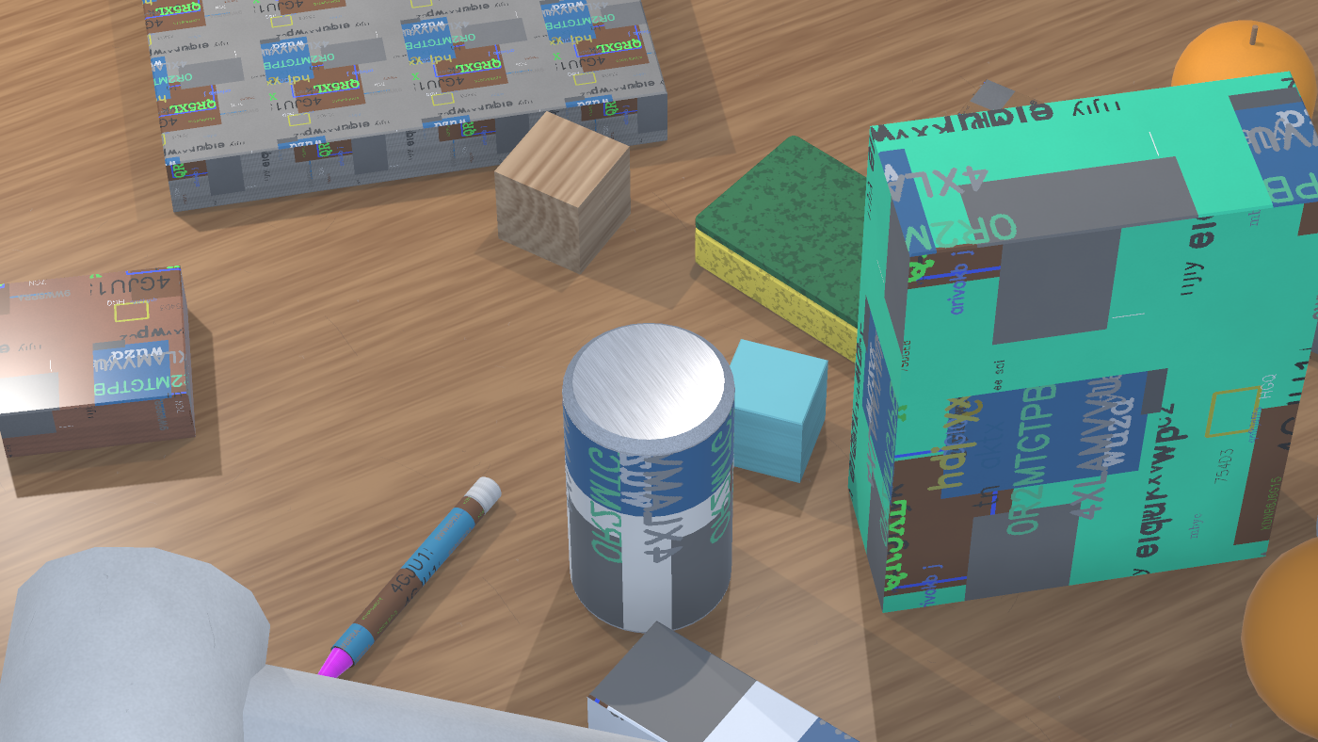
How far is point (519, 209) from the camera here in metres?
1.456

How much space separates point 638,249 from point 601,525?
0.219m

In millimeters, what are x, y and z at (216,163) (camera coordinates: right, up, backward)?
(-197, 92, -1472)

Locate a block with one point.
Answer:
(777, 409)

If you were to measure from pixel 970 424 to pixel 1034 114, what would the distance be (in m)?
0.122

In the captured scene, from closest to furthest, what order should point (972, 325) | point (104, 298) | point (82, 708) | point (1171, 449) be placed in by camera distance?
1. point (82, 708)
2. point (972, 325)
3. point (1171, 449)
4. point (104, 298)

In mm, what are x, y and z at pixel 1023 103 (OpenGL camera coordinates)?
(163, 120, -1481)

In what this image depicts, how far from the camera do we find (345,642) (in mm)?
1321

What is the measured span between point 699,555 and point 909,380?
0.125 metres

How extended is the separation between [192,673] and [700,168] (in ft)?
2.585

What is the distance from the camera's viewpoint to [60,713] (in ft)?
2.406

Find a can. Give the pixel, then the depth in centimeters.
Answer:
(650, 475), 125.6 centimeters

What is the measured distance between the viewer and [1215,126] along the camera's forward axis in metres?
1.221

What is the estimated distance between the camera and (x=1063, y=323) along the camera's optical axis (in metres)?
1.224

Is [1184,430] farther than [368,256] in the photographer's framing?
No

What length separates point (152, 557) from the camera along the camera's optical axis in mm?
760

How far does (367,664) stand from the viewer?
1.329 metres

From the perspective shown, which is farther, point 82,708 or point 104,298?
point 104,298

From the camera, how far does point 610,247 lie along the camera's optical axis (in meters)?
1.476
